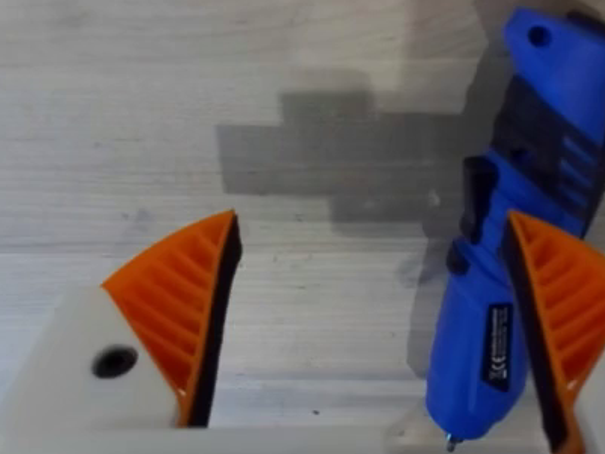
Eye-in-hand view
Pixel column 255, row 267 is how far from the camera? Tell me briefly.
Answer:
27.5 centimeters or so.
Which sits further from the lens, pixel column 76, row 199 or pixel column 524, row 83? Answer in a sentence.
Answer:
Pixel column 76, row 199 is farther.
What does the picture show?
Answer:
A blue and black handheld tool lies on a pale wood-grain surface, with orange and white gripper fingers in the foreground.
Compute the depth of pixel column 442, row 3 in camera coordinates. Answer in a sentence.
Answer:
Its depth is about 19.5 centimeters.
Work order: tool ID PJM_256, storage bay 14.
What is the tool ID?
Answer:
PJM_256
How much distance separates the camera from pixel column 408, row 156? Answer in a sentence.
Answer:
The camera is 23.0 centimeters from pixel column 408, row 156.
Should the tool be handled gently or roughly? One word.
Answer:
Gently
